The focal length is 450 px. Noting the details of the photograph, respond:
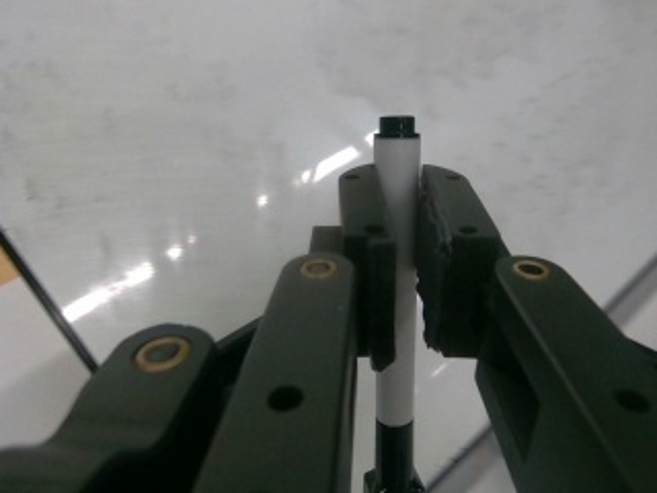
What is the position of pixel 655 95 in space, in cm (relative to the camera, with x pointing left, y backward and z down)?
(-18.6, -23.5, -8.6)

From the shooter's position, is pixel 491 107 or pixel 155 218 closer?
pixel 155 218

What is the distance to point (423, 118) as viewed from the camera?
0.194m

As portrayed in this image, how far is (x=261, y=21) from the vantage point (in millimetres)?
182

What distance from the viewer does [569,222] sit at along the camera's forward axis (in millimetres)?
208

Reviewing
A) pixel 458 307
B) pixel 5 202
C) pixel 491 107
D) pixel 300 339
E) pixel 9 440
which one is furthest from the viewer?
pixel 9 440

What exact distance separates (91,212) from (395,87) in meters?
0.128

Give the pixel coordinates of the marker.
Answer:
(397, 220)

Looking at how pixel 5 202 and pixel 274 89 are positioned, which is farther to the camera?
pixel 274 89

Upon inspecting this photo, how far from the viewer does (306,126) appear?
0.592 feet

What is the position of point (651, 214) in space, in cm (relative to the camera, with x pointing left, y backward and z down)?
(-17.4, -22.3, -1.7)

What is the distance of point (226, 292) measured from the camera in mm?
164

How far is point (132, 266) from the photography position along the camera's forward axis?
158 mm

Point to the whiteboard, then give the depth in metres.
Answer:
(191, 124), 0.170 metres

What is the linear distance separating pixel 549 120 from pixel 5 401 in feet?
1.089

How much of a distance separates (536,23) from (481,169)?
89mm

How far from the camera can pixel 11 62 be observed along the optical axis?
0.158 m

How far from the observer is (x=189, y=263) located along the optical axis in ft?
0.533

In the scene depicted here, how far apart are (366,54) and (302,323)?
0.513ft
